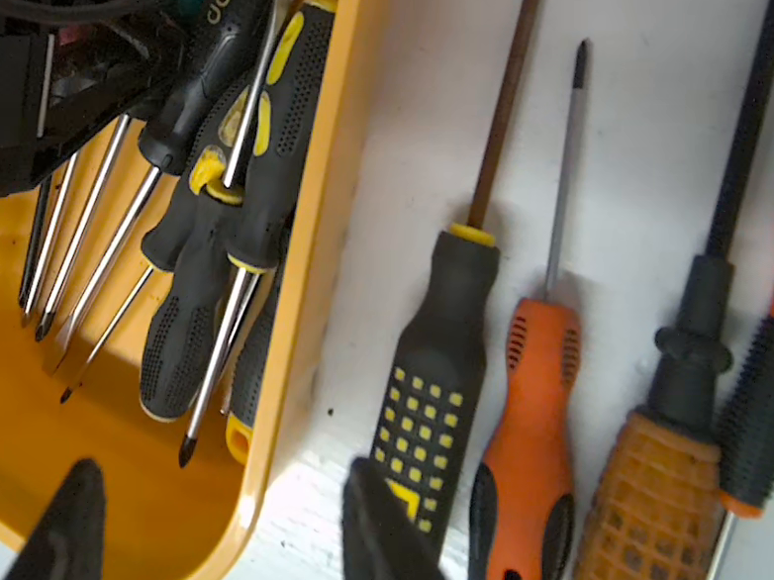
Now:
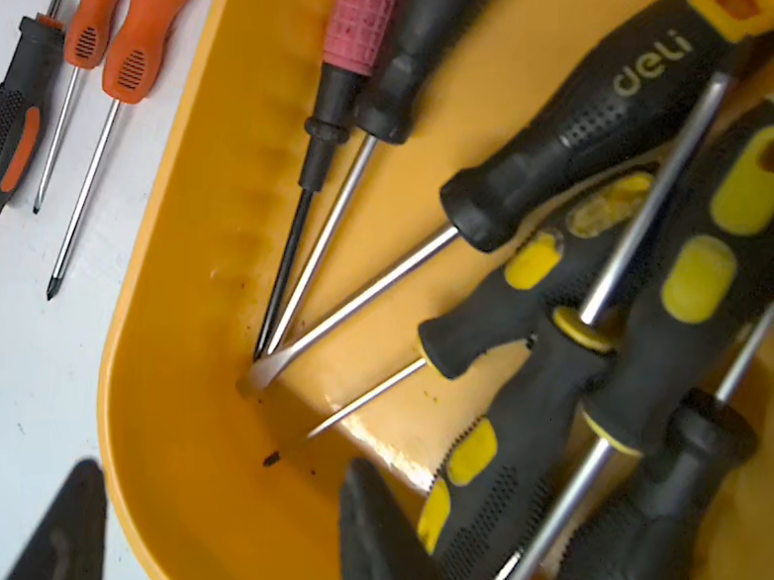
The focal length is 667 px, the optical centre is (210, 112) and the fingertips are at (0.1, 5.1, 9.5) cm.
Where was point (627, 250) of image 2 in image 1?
[244, 130]
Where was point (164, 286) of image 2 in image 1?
out of view
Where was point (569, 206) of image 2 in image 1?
[219, 125]
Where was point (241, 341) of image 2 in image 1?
[17, 290]
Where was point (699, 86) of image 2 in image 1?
[261, 6]
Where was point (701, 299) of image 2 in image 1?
[269, 143]
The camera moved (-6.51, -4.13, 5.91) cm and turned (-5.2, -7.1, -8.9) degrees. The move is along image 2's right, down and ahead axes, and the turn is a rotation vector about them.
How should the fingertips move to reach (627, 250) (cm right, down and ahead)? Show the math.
In image 1: (244, 130)
Lens distortion: small
With the camera's turn undone = (244, 130) rotated by (5.2, 7.1, 8.9) degrees = (329, 81)
Shift in x = 329 - 627 = -298 px
Pixels from centre = 329 - 210 = 119 px
Depth = (focal length * move right - pixels from centre * move ahead) / shift = (667 * (-6.51) - 119 * 5.91) / (-298) = (-4342.17 - 703.29) / (-298) = -5045.46 / (-298) = 16.9 cm
Right of the camera: about 10.6 cm
Down from the camera: about 3.3 cm
Offset = (right, down, depth) - fingertips = (10.6, 3.3, 16.9) - (0.1, 5.1, 9.5) = (10.5, -1.8, 7.4) cm
Between the fingers? no
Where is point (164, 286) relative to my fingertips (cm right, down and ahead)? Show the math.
In image 1: out of view, so can't triangulate
Depth: about 21.1 cm
Right of the camera: about -1.4 cm
Down from the camera: about 5.1 cm
Offset = (right, down, depth) - fingertips = (-1.4, 5.1, 21.1) - (0.1, 5.1, 9.5) = (-1.5, 0.0, 11.6) cm
Between the fingers? no
